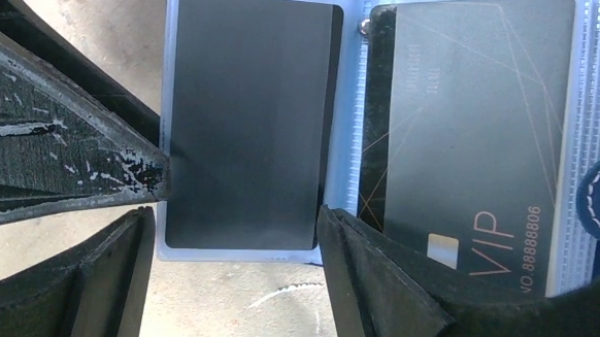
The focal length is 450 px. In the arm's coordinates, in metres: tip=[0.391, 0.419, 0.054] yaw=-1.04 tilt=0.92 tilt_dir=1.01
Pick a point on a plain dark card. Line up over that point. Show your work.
Plain dark card: pixel (258, 47)
Spot straight below the gripper: (237, 199)
Error right in the picture: about 0.009 m
Error up in the picture: about 0.049 m
Picture right, in the arm's axes = (cos(yaw), sin(yaw)) = (cos(-1.04), sin(-1.04)) = (0.506, -0.862)
Picture up, in the arm's axes = (-sin(yaw), cos(yaw)) = (0.862, 0.506)
Move = error right * picture right + error up * picture up = 0.009 * (0.506, -0.862) + 0.049 * (0.862, 0.506) = (0.047, 0.017) m
Goal = tip + move = (0.391, 0.419) + (0.047, 0.017) = (0.438, 0.436) m
Distance to move = sqrt(0.047^2 + 0.017^2) = 0.050 m
Lined up to begin with (within 0.02 m)? 0.050 >= 0.02, so no
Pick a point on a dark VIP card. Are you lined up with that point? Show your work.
Dark VIP card: pixel (461, 156)
Spot straight below the gripper: (237, 199)
Error right in the picture: about 0.065 m
Error up in the picture: about 0.016 m
Picture right, in the arm's axes = (cos(yaw), sin(yaw)) = (cos(-1.04), sin(-1.04)) = (0.506, -0.862)
Picture up, in the arm's axes = (-sin(yaw), cos(yaw)) = (0.862, 0.506)
Move = error right * picture right + error up * picture up = 0.065 * (0.506, -0.862) + 0.016 * (0.862, 0.506) = (0.047, -0.048) m
Goal = tip + move = (0.391, 0.419) + (0.047, -0.048) = (0.438, 0.371) m
Distance to move = sqrt(0.047^2 + (-0.048)^2) = 0.067 m
Lined up (within 0.02 m)? 0.067 >= 0.02, so no
